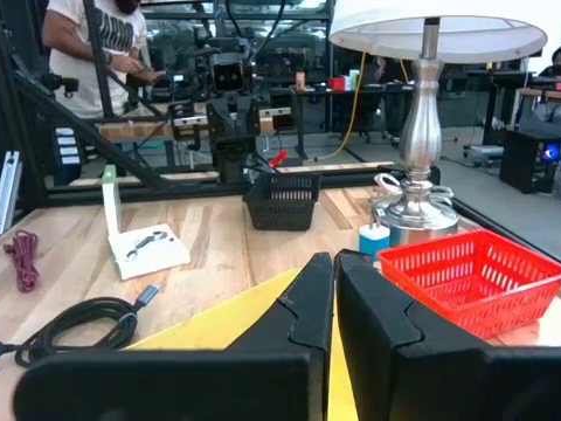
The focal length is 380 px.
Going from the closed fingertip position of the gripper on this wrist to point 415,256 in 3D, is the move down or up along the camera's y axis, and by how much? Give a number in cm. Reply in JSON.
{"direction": "down", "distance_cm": 3.2}

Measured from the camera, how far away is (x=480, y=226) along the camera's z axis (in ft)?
1.821

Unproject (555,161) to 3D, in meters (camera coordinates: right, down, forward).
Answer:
(2.339, -0.412, 3.056)

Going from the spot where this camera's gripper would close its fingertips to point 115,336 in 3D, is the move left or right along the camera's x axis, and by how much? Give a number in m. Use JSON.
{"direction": "left", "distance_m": 0.168}

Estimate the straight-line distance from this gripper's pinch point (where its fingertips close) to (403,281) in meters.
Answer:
0.272

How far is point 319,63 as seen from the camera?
411.3 cm

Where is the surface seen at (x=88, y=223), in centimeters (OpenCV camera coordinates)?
(-31.4, 2.2, 64.3)

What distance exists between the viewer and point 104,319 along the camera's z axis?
0.402m

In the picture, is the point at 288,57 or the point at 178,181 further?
the point at 288,57

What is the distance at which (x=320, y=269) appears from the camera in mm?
93

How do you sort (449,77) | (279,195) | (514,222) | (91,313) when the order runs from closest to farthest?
1. (91,313)
2. (279,195)
3. (514,222)
4. (449,77)

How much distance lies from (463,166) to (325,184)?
367.3cm

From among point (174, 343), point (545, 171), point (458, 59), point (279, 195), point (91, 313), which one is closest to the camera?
point (174, 343)

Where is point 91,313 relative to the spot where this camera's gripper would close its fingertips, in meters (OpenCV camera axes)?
(-0.208, 0.087, 0.288)

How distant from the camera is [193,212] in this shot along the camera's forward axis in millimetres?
679

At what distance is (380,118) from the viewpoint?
427.8 centimetres

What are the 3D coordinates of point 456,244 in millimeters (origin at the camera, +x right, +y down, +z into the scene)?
(201, 39, 421)

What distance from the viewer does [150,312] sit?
0.411m

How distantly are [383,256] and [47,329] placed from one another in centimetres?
33.3

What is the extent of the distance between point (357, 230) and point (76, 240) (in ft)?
1.385

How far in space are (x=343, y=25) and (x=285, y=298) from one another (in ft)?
1.431

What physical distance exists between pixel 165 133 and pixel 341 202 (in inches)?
49.56

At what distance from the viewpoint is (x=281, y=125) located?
1.950 feet

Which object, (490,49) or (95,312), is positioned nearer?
(95,312)

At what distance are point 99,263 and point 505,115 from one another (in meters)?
4.324

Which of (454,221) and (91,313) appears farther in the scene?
(454,221)

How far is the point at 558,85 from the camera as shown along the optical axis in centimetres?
315.0
